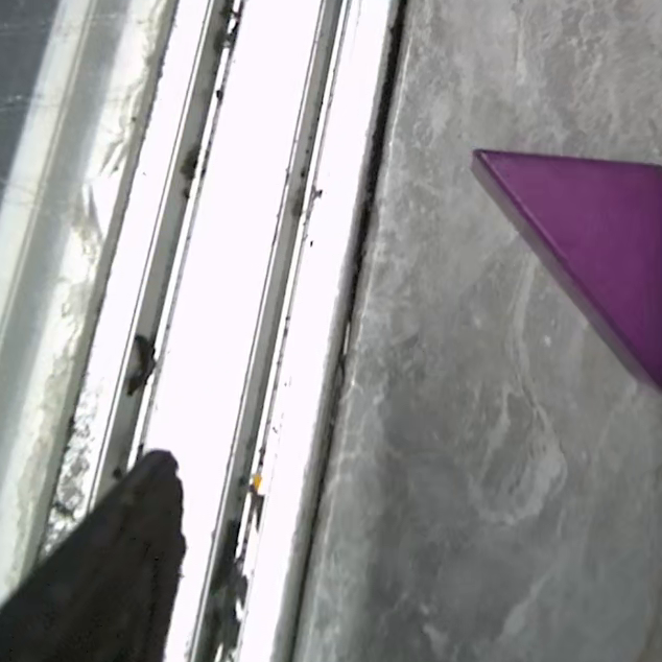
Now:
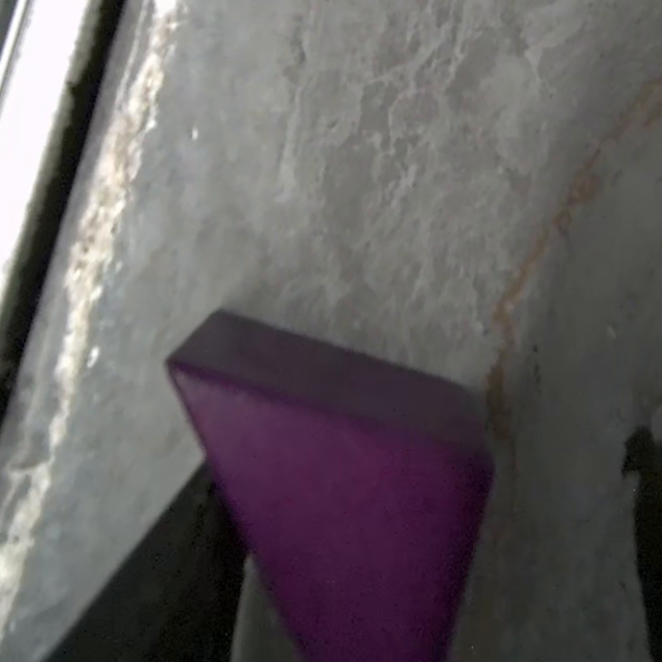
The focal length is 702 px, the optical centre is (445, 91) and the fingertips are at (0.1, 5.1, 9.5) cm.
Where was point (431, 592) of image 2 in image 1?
[653, 247]
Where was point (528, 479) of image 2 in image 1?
out of view
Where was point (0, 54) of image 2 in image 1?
[337, 24]
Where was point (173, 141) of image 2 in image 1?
[451, 55]
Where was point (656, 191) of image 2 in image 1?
out of view
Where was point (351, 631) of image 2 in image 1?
[609, 269]
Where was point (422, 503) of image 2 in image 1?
[638, 199]
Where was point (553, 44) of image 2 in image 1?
out of view
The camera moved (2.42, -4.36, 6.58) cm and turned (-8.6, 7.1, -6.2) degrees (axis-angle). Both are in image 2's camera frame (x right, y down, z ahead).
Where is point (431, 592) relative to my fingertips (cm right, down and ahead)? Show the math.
In image 1: (653, 247)
Lens distortion: small
With the camera's turn undone = (653, 247) rotated by (8.6, -7.1, 6.2) degrees = (546, 152)
Parallax in y = 152 - 592 = -440 px
Pixels from centre = 152 - 91 = 61 px
Depth = (focal length * move down - pixels from centre * move ahead) / parallax = (702 * (-4.36) - 61 * 6.58) / (-440) = (-3060.72 - 401.38) / (-440) = -3462.1 / (-440) = 7.9 cm
Right of the camera: about -0.1 cm
Down from the camera: about 5.2 cm
From the fingertips = (right, down, depth) - fingertips = (-0.1, 5.2, 7.9) - (0.1, 5.1, 9.5) = (-0.2, 0.1, -1.6) cm
If I closed now, would that point be between the fingertips? yes
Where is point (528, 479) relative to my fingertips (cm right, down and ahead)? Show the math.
In image 1: out of view, so can't triangulate
Depth: about 11.1 cm
Right of the camera: about 1.3 cm
Down from the camera: about 5.7 cm
From the fingertips = (right, down, depth) - fingertips = (1.3, 5.7, 11.1) - (0.1, 5.1, 9.5) = (1.2, 0.6, 1.6) cm
If I closed now, would that point be between the fingertips? maybe
